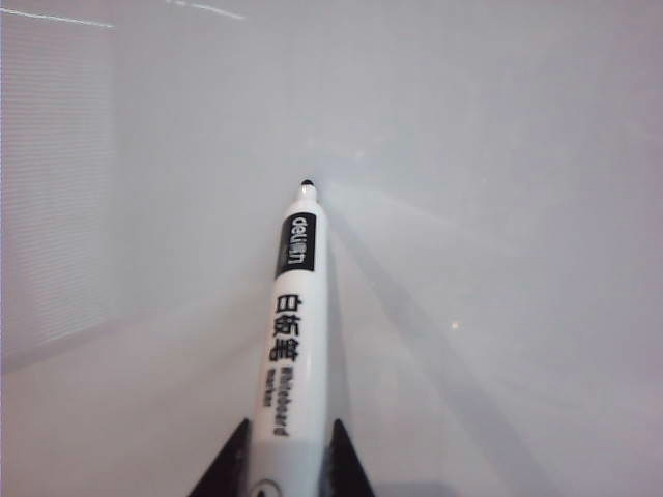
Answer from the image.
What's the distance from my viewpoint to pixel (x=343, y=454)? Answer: Roughly 8.4 cm
